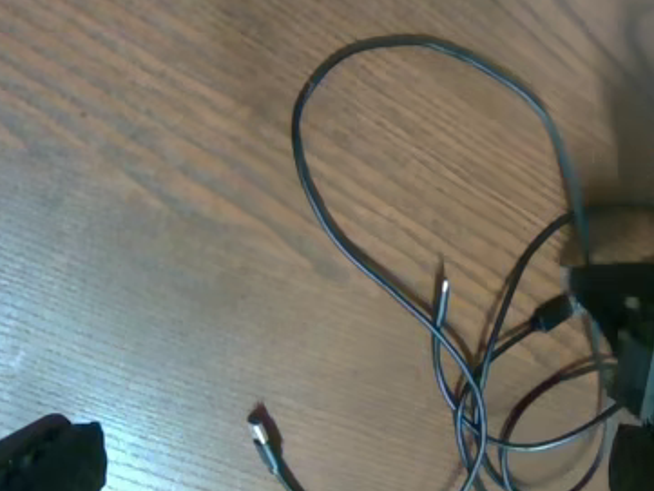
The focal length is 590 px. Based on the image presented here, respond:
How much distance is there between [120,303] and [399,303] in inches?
6.38

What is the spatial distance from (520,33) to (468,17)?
1.54 inches

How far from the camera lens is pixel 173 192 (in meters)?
0.317

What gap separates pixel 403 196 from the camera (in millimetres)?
357

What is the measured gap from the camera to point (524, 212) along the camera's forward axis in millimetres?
385

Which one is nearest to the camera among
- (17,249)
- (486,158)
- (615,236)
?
(17,249)

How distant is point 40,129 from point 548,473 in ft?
1.308

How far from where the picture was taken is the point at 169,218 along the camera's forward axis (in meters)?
0.318

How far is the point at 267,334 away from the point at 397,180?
12.0cm

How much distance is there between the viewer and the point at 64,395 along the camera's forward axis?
1.034ft

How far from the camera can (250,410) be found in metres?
0.348

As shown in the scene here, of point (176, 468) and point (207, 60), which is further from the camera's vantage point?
point (176, 468)

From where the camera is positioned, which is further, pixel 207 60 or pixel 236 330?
pixel 236 330

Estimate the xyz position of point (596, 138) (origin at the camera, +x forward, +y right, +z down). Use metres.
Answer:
(0.395, 0.187, -0.074)

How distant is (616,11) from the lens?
386 mm

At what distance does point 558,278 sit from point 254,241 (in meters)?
0.215

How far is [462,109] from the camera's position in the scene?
36.1cm

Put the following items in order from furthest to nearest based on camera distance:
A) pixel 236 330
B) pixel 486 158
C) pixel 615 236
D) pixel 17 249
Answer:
pixel 615 236 → pixel 486 158 → pixel 236 330 → pixel 17 249

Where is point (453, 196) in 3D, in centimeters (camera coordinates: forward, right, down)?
(36.8, 8.0, -3.1)

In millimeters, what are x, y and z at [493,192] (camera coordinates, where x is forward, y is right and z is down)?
(376, 108, -34)

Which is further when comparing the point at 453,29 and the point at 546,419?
the point at 546,419

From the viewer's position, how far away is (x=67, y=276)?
1.009 feet

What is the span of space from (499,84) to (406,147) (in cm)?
7.6
